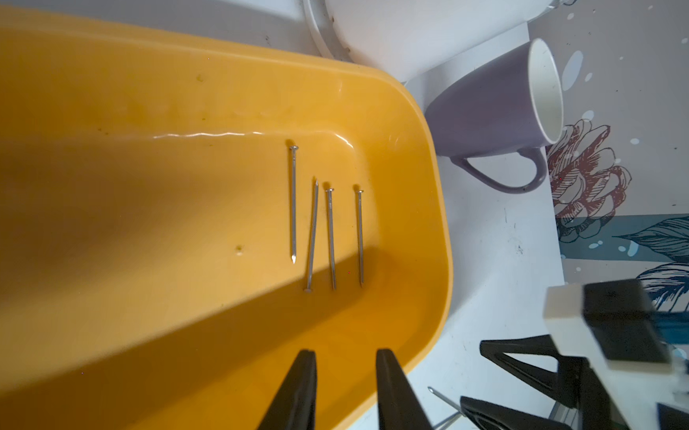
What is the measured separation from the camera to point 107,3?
0.432 feet

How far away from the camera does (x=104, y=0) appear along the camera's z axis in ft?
0.430

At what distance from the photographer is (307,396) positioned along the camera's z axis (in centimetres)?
7.9

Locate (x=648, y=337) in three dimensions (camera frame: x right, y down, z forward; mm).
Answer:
(150, 57, 129)

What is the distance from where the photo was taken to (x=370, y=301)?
0.694 feet

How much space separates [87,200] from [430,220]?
7.46 inches

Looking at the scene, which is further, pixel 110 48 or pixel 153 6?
pixel 153 6

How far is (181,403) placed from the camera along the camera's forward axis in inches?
5.53

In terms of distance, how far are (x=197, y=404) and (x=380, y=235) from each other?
15.6cm

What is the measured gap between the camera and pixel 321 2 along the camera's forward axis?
0.190 meters

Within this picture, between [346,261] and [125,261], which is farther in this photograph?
[346,261]

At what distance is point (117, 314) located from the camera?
5.03 inches

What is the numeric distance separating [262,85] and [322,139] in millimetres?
75

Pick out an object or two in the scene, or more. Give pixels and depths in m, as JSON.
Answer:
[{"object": "purple mug", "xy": [486, 115], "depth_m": 0.221}]

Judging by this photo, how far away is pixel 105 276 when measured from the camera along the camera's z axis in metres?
0.126

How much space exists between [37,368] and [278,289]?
0.106 metres

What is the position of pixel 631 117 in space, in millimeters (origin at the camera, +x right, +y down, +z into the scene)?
(517, -164, 462)

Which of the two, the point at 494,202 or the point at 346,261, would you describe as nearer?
the point at 346,261
